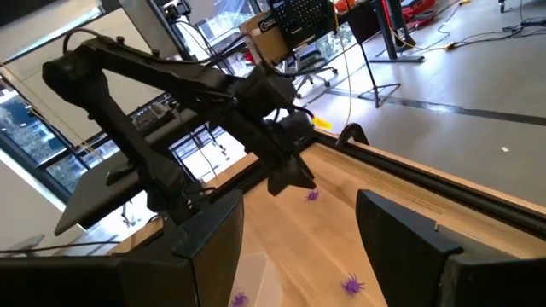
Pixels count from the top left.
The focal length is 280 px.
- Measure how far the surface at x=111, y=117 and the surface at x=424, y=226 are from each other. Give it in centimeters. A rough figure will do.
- My estimate is 56 centimeters.
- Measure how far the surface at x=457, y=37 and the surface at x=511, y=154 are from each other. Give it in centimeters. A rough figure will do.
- My estimate is 199 centimeters.
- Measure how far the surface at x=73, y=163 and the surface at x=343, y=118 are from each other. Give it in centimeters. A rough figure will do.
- My estimate is 292 centimeters.
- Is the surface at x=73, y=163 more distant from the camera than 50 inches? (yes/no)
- Yes.
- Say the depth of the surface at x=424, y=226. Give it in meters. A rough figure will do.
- The surface at x=424, y=226 sits about 0.07 meters away.
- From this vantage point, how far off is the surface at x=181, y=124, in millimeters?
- Its depth is about 966 millimeters.
